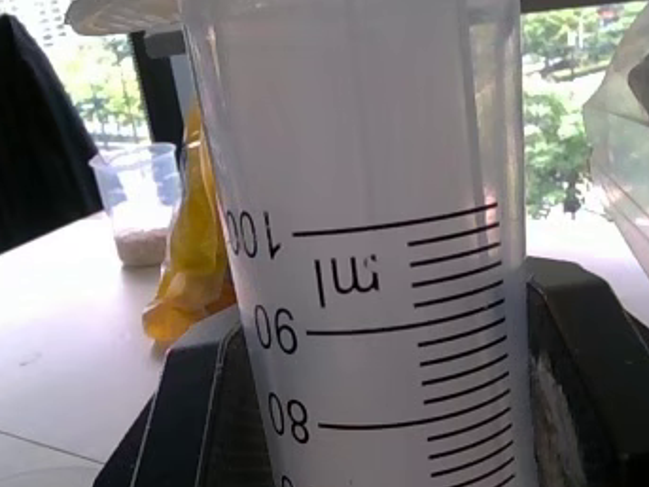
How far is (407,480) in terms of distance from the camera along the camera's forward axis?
0.264 ft

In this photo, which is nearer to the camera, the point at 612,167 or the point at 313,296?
the point at 313,296

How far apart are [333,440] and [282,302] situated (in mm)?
16

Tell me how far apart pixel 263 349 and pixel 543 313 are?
31mm

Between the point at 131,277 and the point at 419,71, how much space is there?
521mm

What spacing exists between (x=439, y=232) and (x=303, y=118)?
0.057ft

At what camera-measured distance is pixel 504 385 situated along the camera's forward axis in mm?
82

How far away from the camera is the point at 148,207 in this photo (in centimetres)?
61.5

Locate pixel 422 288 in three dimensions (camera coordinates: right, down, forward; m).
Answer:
(0.010, 0.005, 0.075)

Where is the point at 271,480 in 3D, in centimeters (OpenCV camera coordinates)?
(-0.6, 2.8, 8.8)

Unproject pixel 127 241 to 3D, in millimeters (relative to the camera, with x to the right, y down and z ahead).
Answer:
(-158, -1, 601)

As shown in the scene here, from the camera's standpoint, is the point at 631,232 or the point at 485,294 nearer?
the point at 485,294

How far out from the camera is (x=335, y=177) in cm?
7.4

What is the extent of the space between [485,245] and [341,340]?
1.8 centimetres

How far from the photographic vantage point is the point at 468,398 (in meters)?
0.08

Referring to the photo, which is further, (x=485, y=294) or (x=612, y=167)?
(x=612, y=167)

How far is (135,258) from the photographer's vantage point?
602 mm

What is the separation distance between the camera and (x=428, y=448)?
0.08 m

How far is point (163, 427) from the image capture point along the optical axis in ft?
0.24

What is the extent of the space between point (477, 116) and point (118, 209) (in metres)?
0.57

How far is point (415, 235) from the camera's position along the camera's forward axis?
75 millimetres
